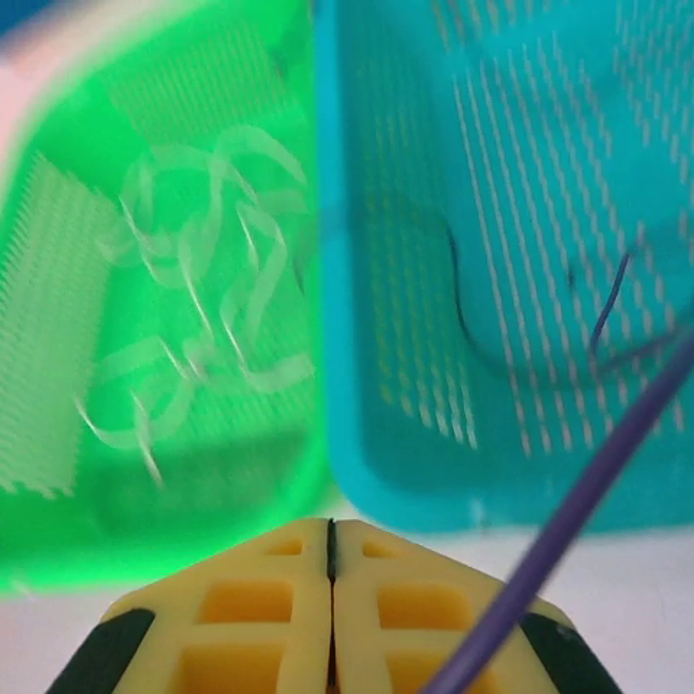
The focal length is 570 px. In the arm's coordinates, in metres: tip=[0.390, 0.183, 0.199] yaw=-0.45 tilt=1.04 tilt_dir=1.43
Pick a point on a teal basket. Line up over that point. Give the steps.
Teal basket: pixel (540, 162)
Where the gripper would land: (529, 614)
Offset right in the image ≈ 0.042 m
Offset up in the image ≈ 0.228 m
Image right, in the arm's axes = (cos(yaw), sin(yaw)) = (cos(-0.45), sin(-0.45)) = (0.900, -0.435)
Image up, in the arm's axes = (-sin(yaw), cos(yaw)) = (0.435, 0.900)
Move = offset right * image right + offset up * image up = 0.042 * (0.900, -0.435) + 0.228 * (0.435, 0.900) = (0.137, 0.187) m
Target = tip + move = (0.390, 0.183) + (0.137, 0.187) = (0.527, 0.370) m
Length of the move = sqrt(0.137^2 + 0.187^2) = 0.232 m
Lined up before the move (within 0.02 m)? 0.232 >= 0.02, so no
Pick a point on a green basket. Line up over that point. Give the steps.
Green basket: pixel (93, 456)
Where the gripper would land: (529, 614)
Offset right in the image ≈ -0.261 m
Offset up in the image ≈ 0.098 m
Image right, in the arm's axes = (cos(yaw), sin(yaw)) = (cos(-0.45), sin(-0.45)) = (0.900, -0.435)
Image up, in the arm's axes = (-sin(yaw), cos(yaw)) = (0.435, 0.900)
Move = offset right * image right + offset up * image up = -0.261 * (0.900, -0.435) + 0.098 * (0.435, 0.900) = (-0.192, 0.202) m
Target = tip + move = (0.390, 0.183) + (-0.192, 0.202) = (0.198, 0.385) m
Length of the move = sqrt((-0.192)^2 + 0.202^2) = 0.279 m
Lined up before the move (within 0.02 m)? 0.279 >= 0.02, so no
